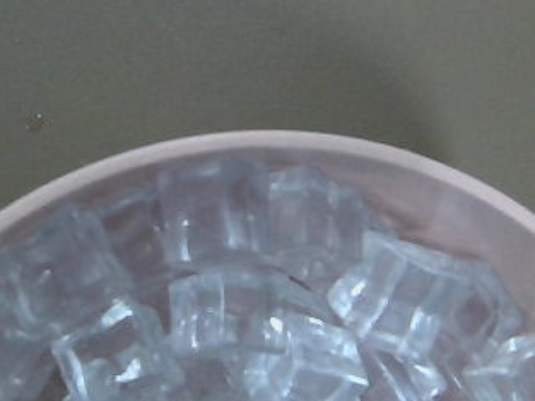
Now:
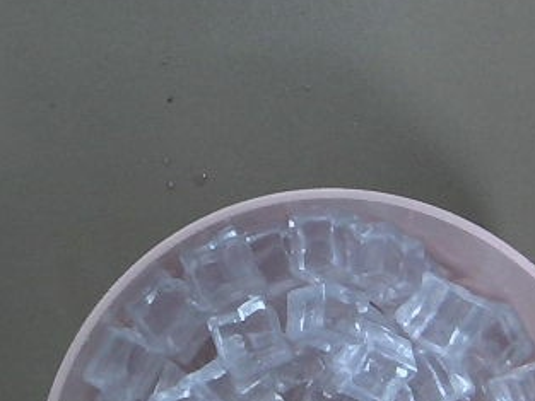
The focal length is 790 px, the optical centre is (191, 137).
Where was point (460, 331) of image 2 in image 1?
[424, 313]
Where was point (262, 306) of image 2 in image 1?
[130, 312]
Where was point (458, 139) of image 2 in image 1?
[386, 27]
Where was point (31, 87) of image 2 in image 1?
out of view
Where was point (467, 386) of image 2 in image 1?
[432, 379]
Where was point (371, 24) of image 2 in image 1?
out of view
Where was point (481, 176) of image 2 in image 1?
[418, 75]
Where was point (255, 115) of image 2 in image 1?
[103, 21]
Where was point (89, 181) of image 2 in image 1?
out of view
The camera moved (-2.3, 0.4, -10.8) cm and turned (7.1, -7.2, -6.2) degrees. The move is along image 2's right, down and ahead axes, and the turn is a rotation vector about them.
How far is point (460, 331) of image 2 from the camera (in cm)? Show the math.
Same point in image 1: (424, 313)
Lens distortion: small
With the camera's turn undone = (424, 313) rotated by (-7.1, 7.2, 6.2) degrees = (520, 463)
Parallax in y = 463 − 331 = 132 px
Pixels from centre = 463 − 137 = 326 px
Depth = (focal length × move down − pixels from centre × move ahead) ÷ parallax = (790 × 0.4 − 326 × (-10.8)) ÷ 132 = (316 − (-3520.8)) ÷ 132 = 3836.8 ÷ 132 = 29.1 cm
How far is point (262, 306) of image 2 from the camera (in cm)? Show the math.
Same point in image 1: (130, 312)
Lens distortion: small
With the camera's turn undone = (130, 312) rotated by (-7.1, 7.2, 6.2) degrees = (204, 415)
Parallax in y = 415 − 306 = 109 px
Pixels from centre = 415 − 137 = 278 px
Depth = (focal length × move down − pixels from centre × move ahead) ÷ parallax = (790 × 0.4 − 278 × (-10.8)) ÷ 109 = (316 − (-3002.4)) ÷ 109 = 3318.4 ÷ 109 = 30.4 cm
